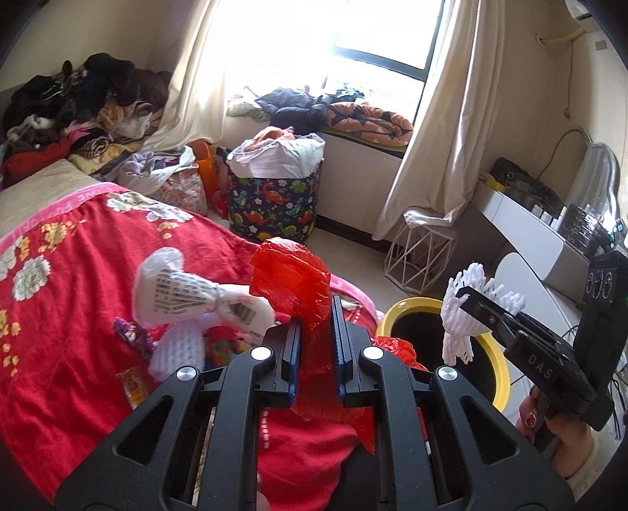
1. depth from camera for pixel (310, 291)
11.4 centimetres
2. If I'm looking through this camera, how far away is pixel (342, 221)?
162.7 centimetres
3. Estimate how far from the lens pixel (231, 311) is.
23.8 centimetres
4. depth of pixel (372, 236)
148.4 centimetres
5. how far is pixel (159, 176) from pixel (165, 365) in real life
121.3 centimetres
6. Of pixel (165, 365) and pixel (159, 176), which has the smaller depth?
pixel (165, 365)
7. In this picture, how far from the camera is pixel (277, 417)?
20.4 centimetres
